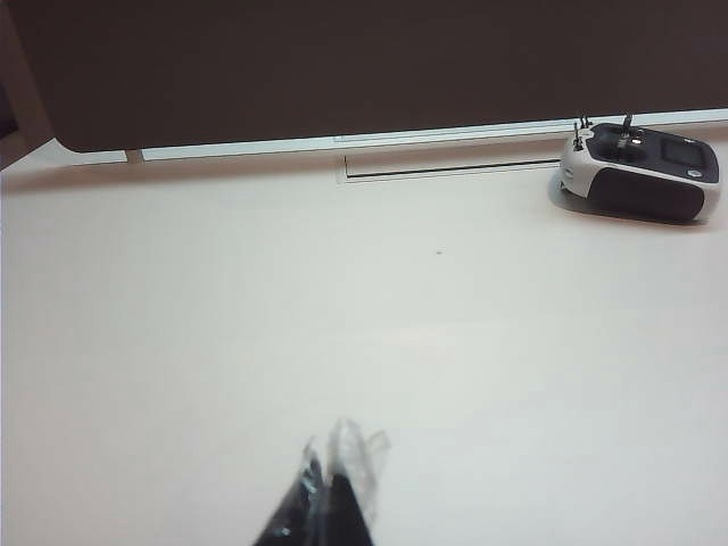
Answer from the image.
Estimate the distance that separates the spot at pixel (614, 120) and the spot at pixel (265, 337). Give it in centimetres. 67.2
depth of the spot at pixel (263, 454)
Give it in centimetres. 29.0
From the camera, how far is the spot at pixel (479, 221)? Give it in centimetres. 54.2
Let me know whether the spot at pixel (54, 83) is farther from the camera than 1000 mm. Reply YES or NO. NO.
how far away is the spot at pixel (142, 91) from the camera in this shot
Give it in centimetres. 72.0
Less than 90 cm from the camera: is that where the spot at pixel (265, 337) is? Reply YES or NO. YES.
